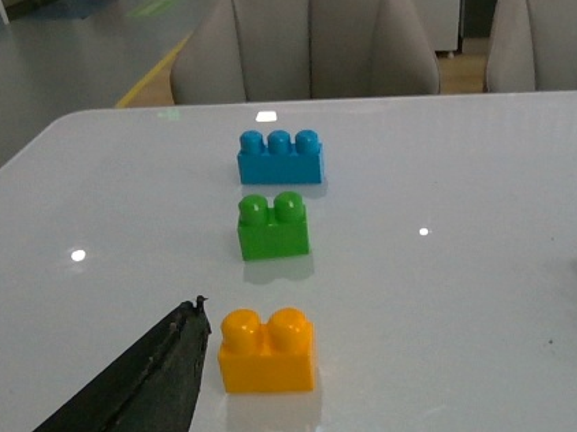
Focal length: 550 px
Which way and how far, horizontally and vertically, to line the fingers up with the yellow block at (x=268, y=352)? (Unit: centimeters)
left: 7.2 centimeters and down: 21.7 centimeters
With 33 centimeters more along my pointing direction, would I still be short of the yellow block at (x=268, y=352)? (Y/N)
N
